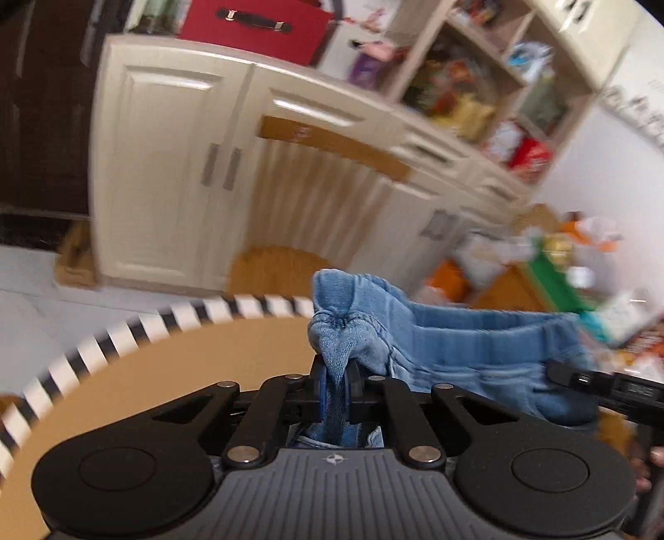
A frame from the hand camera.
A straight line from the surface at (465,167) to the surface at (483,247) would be 30.7 cm long.
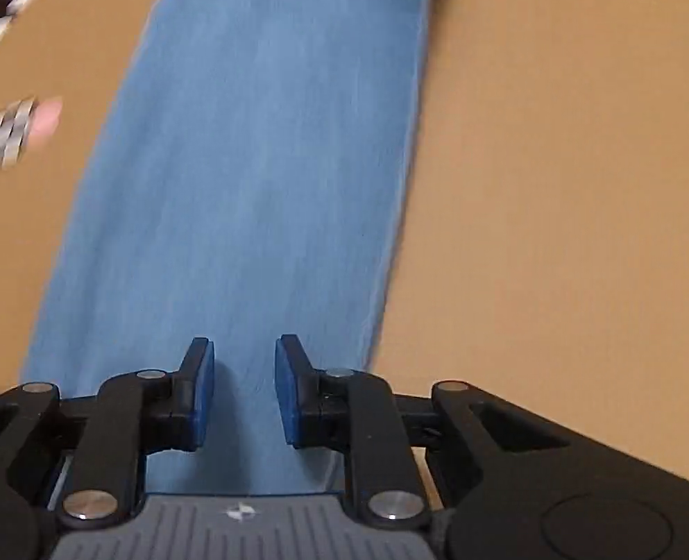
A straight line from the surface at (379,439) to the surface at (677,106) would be 24.9 cm long.
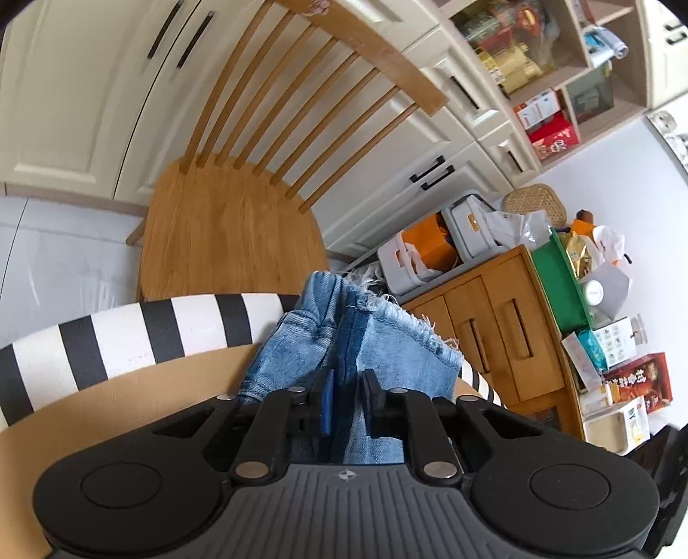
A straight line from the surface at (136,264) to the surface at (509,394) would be 109.7 cm long.
